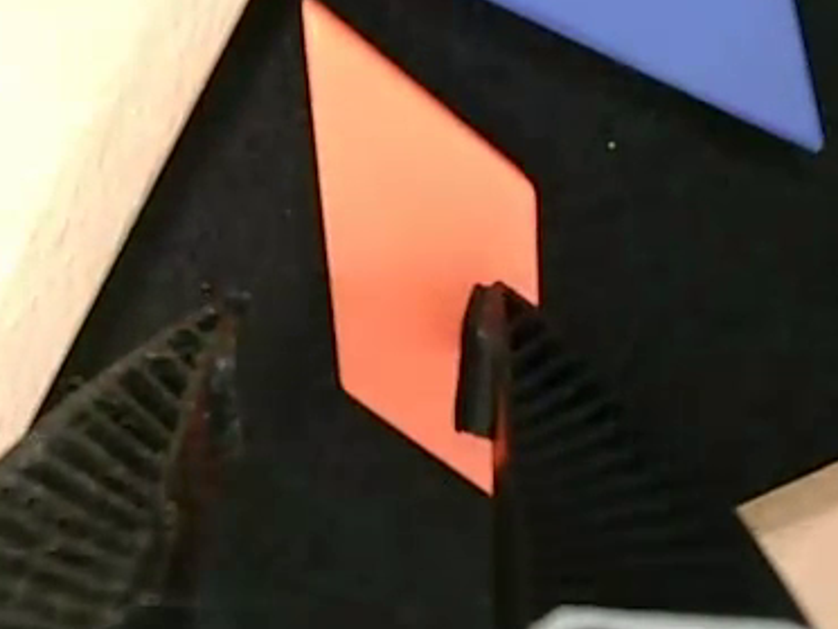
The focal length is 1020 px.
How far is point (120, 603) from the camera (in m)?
0.082
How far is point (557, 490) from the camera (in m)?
0.094
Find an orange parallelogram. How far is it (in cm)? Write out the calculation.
Location: (413, 222)
Edge pixels: (327, 252), (537, 231)
Size in the image = sqrt((537 - 327)^2 + (252 - 231)^2) = 211 px
Actual size ≈ 2.6 cm
Distance = focal length * actual size / size in the image = 1020 * 2.6 / 211 = 12.6 cm
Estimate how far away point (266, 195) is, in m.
0.131
